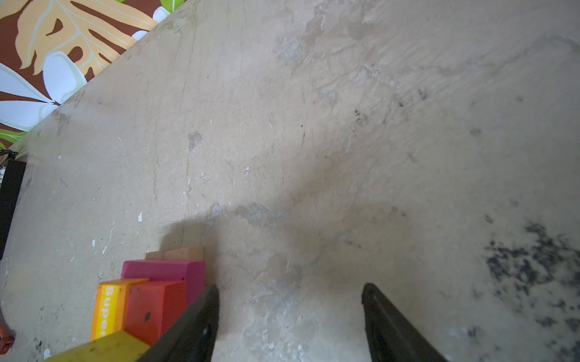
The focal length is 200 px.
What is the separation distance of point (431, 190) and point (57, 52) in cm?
48.7

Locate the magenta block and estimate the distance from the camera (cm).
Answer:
[175,272], 12.3 cm

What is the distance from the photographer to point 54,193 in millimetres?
265

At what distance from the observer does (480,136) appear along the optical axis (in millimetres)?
103

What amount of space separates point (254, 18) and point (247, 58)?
0.04m

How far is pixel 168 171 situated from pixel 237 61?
0.11 metres

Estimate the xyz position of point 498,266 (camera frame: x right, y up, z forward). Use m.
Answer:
(0.093, -0.036, 0.091)

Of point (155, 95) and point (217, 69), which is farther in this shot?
point (155, 95)

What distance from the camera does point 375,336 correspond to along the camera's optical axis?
0.08 metres

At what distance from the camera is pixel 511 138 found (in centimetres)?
9.8

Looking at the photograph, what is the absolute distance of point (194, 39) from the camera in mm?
218

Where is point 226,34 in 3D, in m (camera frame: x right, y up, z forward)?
(-0.061, 0.133, 0.199)

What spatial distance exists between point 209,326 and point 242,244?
2.42 inches

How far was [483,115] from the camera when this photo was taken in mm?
105

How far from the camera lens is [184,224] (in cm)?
16.7

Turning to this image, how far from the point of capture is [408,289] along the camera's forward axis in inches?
3.99

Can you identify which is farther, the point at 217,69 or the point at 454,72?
the point at 217,69

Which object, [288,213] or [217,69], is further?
[217,69]
